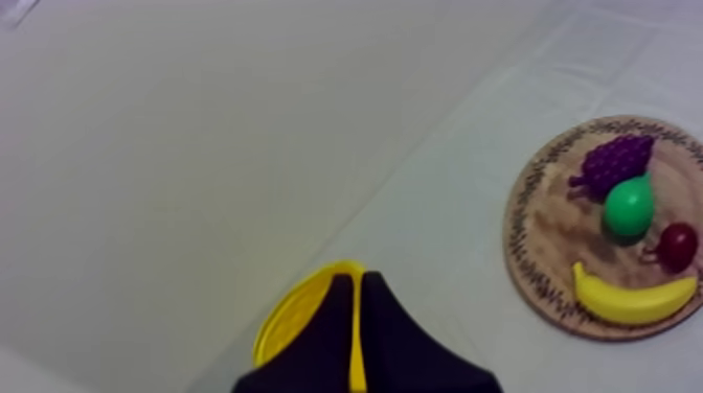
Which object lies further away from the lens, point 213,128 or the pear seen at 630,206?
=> Point 213,128
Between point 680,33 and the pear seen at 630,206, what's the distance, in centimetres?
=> Approx. 44.8 centimetres
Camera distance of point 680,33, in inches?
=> Approx. 20.4 inches
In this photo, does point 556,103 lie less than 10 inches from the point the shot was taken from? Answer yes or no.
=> No
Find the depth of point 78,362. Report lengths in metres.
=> Approx. 0.566 metres
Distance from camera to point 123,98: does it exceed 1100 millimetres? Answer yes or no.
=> No
